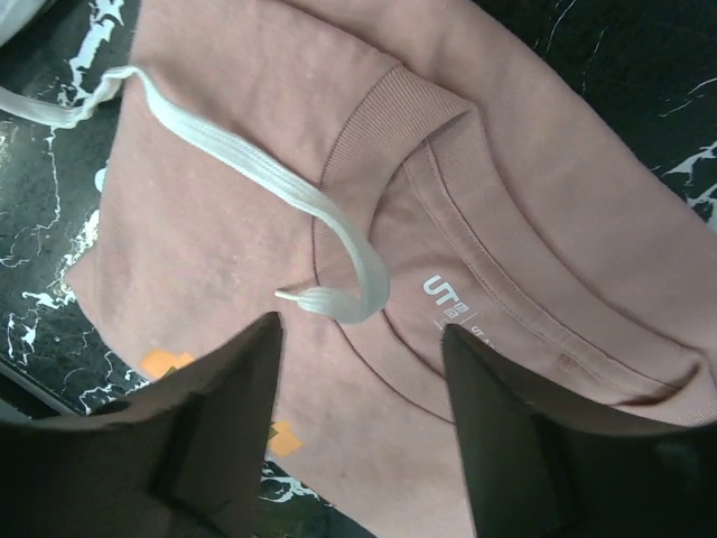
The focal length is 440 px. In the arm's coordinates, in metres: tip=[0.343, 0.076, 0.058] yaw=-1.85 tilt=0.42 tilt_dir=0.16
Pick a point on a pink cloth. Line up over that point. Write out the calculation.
Pink cloth: at (519, 226)
Going straight down, the gripper lands at: (371, 289)
Error right in the image ≈ 0.053 m
Error up in the image ≈ 0.025 m
Image right, in the arm's axes = (cos(yaw), sin(yaw)) = (cos(-1.85), sin(-1.85)) = (-0.276, -0.961)
Image up, in the arm's axes = (-sin(yaw), cos(yaw)) = (0.961, -0.276)
Move = error right · image right + error up · image up = 0.053 · (-0.276, -0.961) + 0.025 · (0.961, -0.276) = (0.009, -0.058) m
Goal = tip + move = (0.343, 0.076) + (0.009, -0.058) = (0.352, 0.018) m
Length of the move = √(0.009² + (-0.058)²) = 0.059 m
Lined up before moving (within 0.02 m)? 0.059 ≥ 0.02, so no
